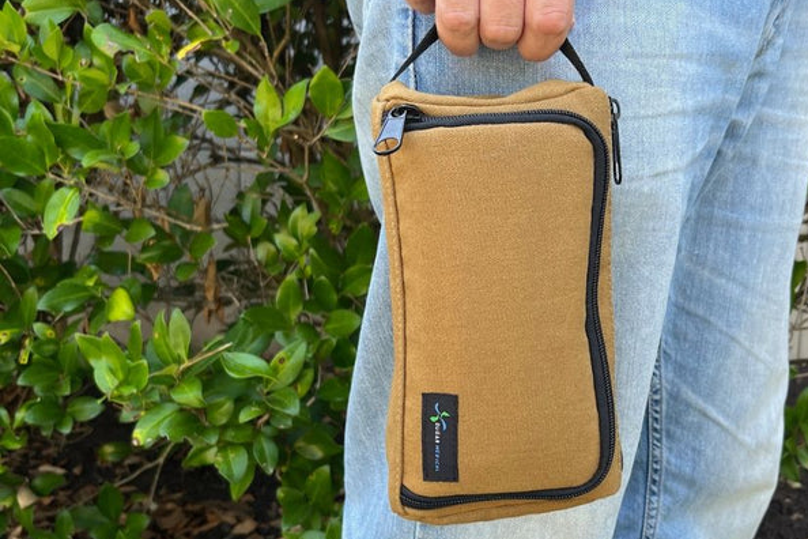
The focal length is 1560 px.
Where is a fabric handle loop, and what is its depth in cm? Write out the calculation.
Pixel: (434, 38)
Endpoints: (411, 53), (584, 63)
Apparent span = √((584 − 411)² + (63 − 53)²) = 173 px
Real span ≈ 8.3 cm
Depth = focal length × real span / apparent span = 1560 × 8.3 / 173 = 74.8 cm
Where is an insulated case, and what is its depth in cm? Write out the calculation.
Pixel: (499, 298)
Endpoints: (434, 33), (499, 515)
Apparent span = √((499 − 434)² + (515 − 33)²) = 486 px
Real span ≈ 23.0 cm
Depth = focal length × real span / apparent span = 1560 × 23.0 / 486 = 73.8 cm
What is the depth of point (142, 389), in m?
1.096
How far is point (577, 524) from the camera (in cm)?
82.9
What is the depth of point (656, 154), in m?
0.790
